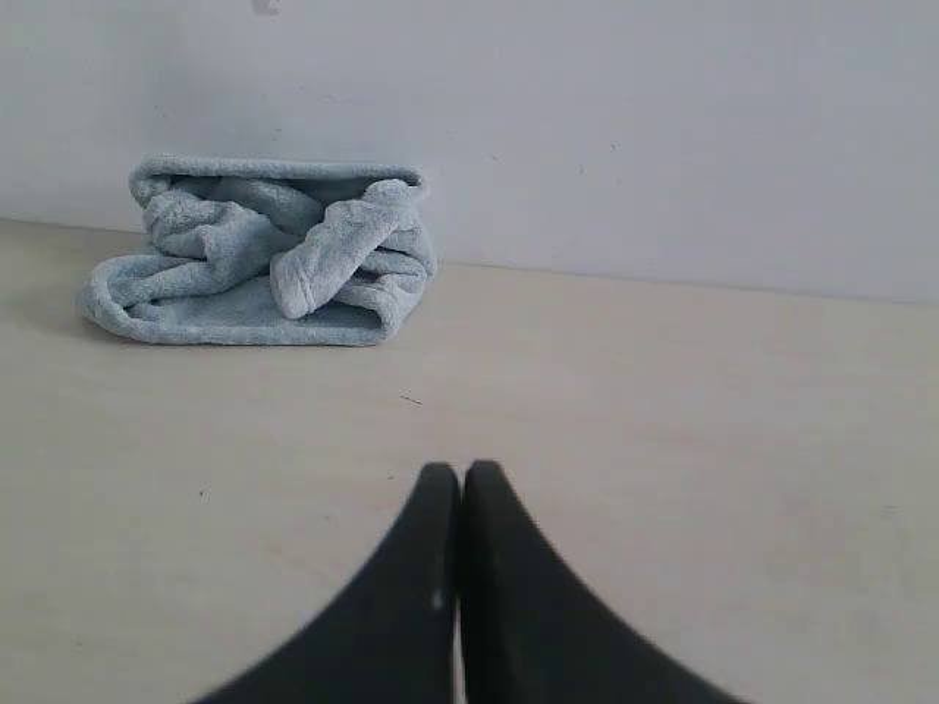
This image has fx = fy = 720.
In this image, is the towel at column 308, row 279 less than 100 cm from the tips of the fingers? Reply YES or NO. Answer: YES
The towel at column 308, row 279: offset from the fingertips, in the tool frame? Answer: left 11.5 cm, down 8.9 cm, forward 42.6 cm
